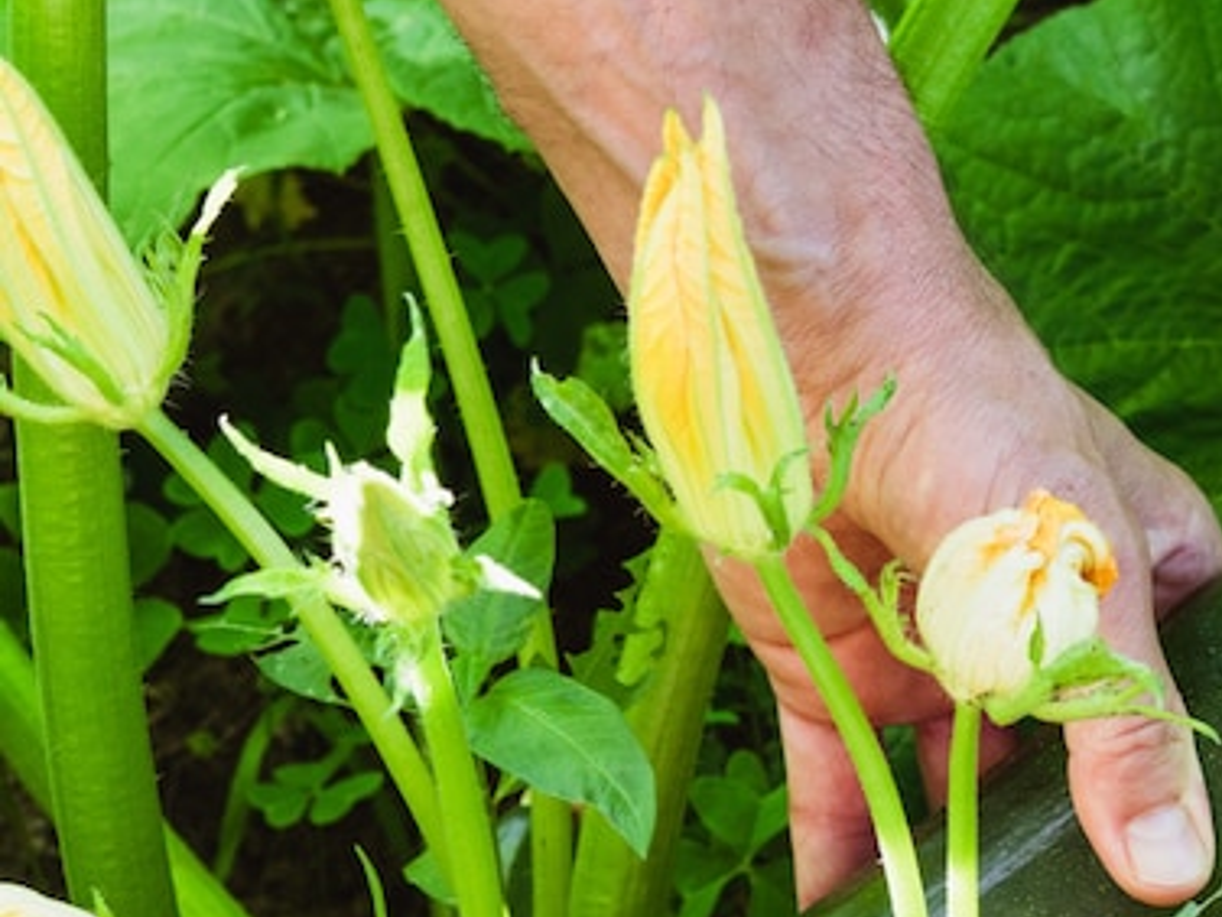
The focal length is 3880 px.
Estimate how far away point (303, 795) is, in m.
1.13
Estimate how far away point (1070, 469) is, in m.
0.89
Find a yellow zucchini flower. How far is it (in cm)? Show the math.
Pixel: (713, 356)
Opposite edges: (667, 115), (752, 557)
Size in pixels = √((752 - 667)² + (557 - 115)²) = 450 px
True size ≈ 8.3 cm
Distance from the camera = focal length · true size / size in pixels = 3880 · 8.3 / 450 = 71.6 cm
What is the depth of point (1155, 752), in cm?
86.4
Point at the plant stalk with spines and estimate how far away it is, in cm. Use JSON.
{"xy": [879, 817], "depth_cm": 78.3}
